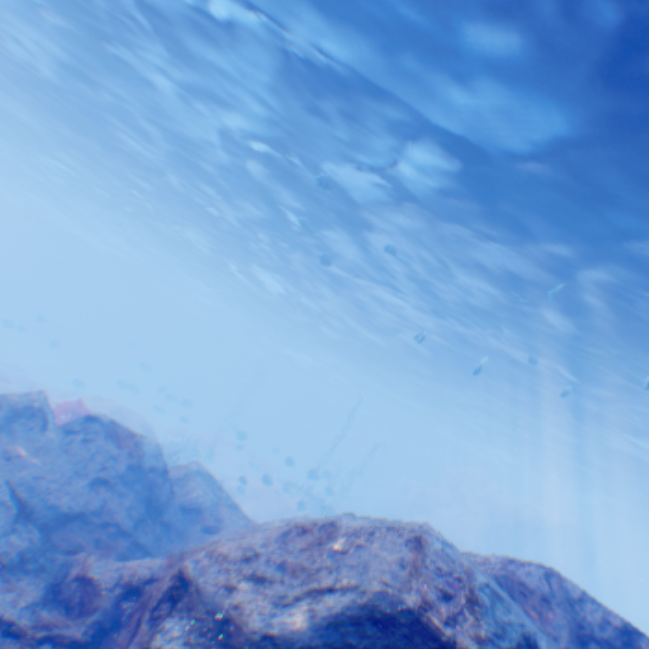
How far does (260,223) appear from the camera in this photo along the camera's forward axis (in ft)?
91.2

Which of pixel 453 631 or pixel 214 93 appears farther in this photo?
pixel 214 93

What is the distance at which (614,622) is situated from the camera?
25.7ft

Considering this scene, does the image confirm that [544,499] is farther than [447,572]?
Yes

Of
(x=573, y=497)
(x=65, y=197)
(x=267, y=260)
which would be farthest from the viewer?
(x=573, y=497)

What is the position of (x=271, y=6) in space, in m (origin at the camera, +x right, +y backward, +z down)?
(-1.05, -12.19, -6.66)

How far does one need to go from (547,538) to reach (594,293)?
3770cm

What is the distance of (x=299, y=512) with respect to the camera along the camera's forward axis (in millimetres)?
30106

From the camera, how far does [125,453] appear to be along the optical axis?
12.2 metres

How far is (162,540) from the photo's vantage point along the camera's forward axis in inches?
457

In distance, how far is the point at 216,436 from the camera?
48383 millimetres

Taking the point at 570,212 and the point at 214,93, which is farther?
the point at 214,93

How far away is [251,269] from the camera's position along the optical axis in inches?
1524

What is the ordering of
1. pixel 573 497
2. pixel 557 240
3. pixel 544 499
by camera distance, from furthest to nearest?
pixel 544 499, pixel 573 497, pixel 557 240

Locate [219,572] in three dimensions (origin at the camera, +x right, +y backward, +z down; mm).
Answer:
(-1008, -6796, 2547)

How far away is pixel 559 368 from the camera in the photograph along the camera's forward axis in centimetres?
2377

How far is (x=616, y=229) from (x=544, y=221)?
1.91 metres

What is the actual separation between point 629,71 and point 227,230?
2608 centimetres

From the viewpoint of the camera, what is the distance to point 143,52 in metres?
17.8

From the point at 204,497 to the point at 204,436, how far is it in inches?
1285

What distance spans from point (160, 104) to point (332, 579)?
18642 millimetres

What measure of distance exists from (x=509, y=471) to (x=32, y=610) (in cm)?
6744

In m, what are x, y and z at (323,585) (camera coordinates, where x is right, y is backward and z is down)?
(0.06, -6.19, 2.52)
